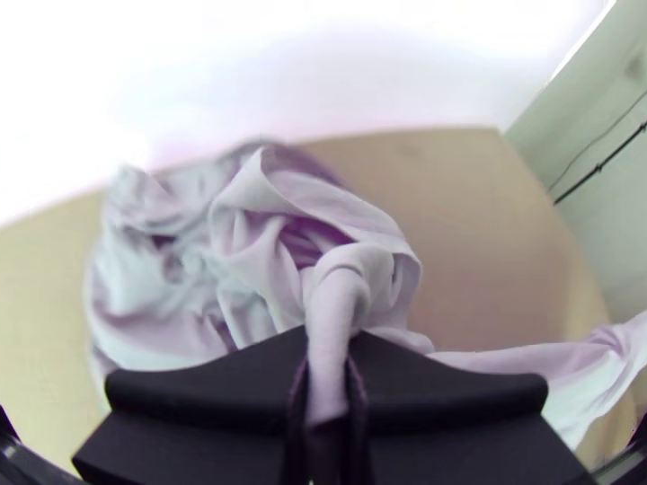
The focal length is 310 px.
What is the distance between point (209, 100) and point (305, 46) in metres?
0.105

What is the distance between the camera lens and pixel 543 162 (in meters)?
1.277

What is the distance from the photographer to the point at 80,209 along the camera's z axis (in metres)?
0.233

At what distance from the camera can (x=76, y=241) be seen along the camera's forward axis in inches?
8.62

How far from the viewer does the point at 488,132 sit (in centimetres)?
52.1

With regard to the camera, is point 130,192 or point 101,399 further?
point 130,192

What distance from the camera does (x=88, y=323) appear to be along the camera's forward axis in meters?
0.193

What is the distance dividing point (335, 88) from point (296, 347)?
322mm

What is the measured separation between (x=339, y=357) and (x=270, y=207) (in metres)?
0.108

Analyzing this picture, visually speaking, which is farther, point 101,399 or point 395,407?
point 101,399

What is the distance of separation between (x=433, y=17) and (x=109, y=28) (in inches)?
13.15

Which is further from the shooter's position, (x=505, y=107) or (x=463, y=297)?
(x=505, y=107)

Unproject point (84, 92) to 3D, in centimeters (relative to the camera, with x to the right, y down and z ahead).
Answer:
(-19.4, -12.2, 17.2)

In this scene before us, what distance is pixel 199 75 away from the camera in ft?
0.752

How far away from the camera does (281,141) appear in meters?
0.346

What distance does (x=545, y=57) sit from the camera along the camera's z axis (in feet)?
1.488

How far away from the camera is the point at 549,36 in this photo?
0.384 meters

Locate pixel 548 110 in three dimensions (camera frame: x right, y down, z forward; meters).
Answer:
(1.025, -0.612, 1.045)

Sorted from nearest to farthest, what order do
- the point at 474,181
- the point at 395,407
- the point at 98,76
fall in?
the point at 395,407 → the point at 98,76 → the point at 474,181

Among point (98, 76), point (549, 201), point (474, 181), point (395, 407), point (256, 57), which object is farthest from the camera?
point (549, 201)

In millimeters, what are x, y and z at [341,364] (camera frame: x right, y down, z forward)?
(4, 28, 68)

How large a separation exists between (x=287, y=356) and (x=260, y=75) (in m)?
0.276

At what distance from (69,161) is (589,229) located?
1.766 m
